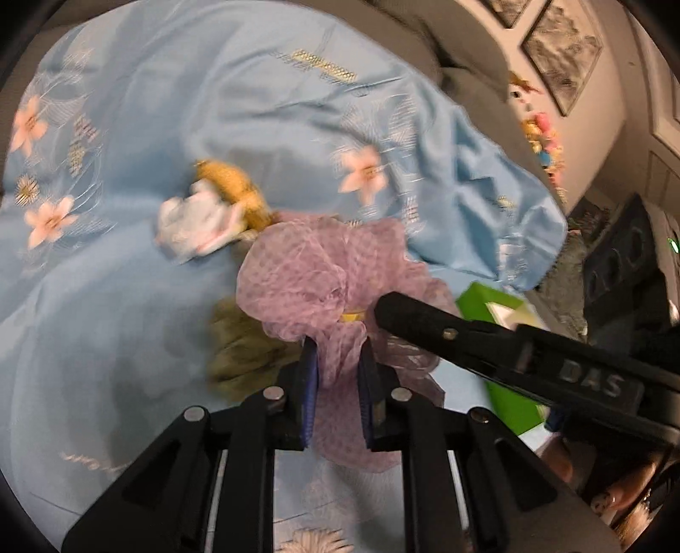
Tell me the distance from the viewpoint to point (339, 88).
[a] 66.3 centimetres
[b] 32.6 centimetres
b

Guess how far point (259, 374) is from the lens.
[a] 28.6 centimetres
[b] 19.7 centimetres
b

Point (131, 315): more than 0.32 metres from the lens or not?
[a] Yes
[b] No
b

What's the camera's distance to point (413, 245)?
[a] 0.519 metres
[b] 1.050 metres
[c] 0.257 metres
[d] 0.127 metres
a

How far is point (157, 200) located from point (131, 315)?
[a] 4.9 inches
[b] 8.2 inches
b

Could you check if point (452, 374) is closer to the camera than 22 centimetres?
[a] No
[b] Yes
a

